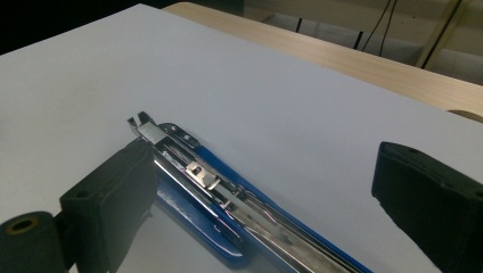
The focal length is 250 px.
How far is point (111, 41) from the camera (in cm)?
37.4
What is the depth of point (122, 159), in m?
0.078
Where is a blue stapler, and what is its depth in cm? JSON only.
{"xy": [242, 225], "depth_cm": 13.7}
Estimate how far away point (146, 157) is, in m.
0.083
